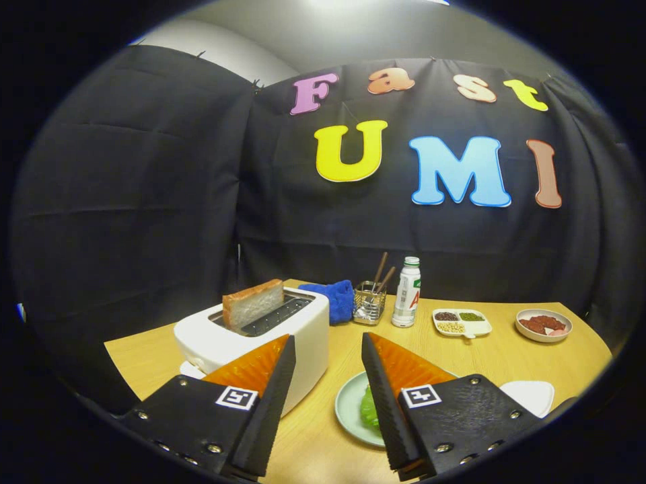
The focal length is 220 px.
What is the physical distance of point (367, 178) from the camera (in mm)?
777

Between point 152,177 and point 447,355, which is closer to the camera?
point 447,355

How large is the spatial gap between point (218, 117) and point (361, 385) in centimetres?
130.5

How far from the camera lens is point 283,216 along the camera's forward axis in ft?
3.123

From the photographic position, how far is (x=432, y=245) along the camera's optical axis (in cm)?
68.5

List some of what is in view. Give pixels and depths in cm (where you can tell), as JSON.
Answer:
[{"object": "white toaster", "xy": [231, 343], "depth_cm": 18.0}, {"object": "pale green plate", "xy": [350, 407], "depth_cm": 22.5}, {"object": "white tray", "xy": [529, 394]}, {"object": "white bottle", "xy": [408, 293], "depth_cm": 48.7}, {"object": "blue cloth", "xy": [336, 298], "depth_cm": 56.1}, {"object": "table", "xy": [500, 350], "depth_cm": 30.8}]

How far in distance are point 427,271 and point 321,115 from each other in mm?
885

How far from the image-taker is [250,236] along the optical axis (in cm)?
105.5

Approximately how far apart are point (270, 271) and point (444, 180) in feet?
2.820

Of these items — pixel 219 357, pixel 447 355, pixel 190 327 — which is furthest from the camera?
pixel 447 355

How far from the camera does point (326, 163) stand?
2.772 feet

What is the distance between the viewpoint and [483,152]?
561 millimetres

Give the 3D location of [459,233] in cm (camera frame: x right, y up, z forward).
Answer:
(45.5, 3.7, 63.8)

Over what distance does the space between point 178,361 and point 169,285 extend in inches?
24.51

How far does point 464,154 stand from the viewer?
1.965 feet

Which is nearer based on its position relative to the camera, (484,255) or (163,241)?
(484,255)

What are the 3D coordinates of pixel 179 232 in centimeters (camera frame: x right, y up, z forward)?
(-63.6, 5.6, 82.5)

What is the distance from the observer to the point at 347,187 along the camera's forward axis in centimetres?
81.3
